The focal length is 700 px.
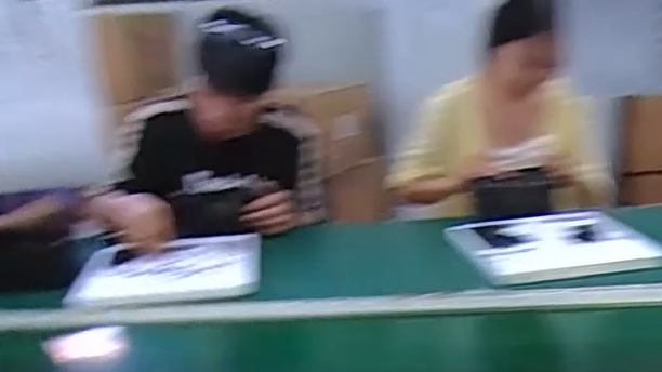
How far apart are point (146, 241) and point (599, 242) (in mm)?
844

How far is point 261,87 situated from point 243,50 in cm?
11.4

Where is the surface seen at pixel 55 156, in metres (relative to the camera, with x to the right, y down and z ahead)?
(-0.241, -0.026, 0.616)

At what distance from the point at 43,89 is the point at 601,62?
70.8cm

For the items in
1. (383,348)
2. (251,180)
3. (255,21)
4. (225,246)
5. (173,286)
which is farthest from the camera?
(383,348)

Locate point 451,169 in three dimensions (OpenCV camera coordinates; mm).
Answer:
(283, -39, 1654)

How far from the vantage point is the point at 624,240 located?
4.147 feet

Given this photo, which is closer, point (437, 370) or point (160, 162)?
point (160, 162)

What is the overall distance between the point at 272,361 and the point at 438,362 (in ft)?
2.242

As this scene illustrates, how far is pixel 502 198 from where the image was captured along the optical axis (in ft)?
4.613

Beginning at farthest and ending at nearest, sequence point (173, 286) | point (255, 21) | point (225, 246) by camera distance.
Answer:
point (255, 21), point (225, 246), point (173, 286)

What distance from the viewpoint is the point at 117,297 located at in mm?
1178

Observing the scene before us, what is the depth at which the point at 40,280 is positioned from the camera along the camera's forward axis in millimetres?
1456

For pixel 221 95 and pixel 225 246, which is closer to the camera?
pixel 225 246

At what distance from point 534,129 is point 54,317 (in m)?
1.114

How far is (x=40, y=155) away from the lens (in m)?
0.611

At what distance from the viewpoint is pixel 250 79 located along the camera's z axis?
163.7 centimetres

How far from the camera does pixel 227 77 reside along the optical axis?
1.579 metres

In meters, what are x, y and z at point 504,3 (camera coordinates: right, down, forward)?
(0.382, -0.401, 1.550)

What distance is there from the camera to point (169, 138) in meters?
1.741

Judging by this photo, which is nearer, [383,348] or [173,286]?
[173,286]

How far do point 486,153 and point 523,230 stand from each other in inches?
12.55

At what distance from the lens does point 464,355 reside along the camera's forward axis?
87.66 inches
